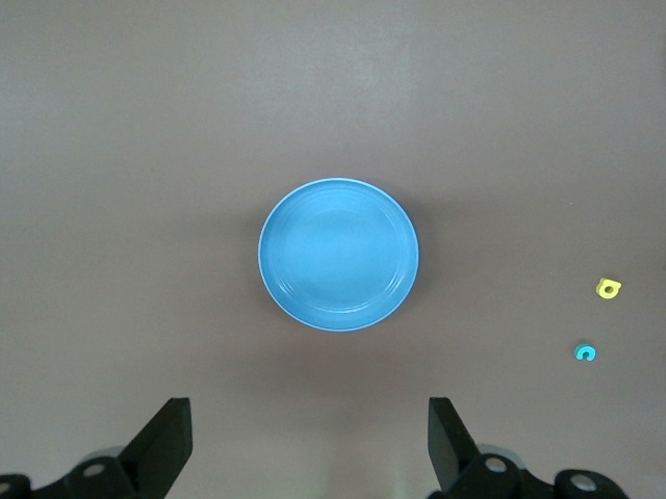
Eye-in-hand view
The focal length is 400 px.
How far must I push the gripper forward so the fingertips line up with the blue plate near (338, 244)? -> About 35.4 centimeters
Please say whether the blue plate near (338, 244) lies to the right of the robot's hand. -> Yes
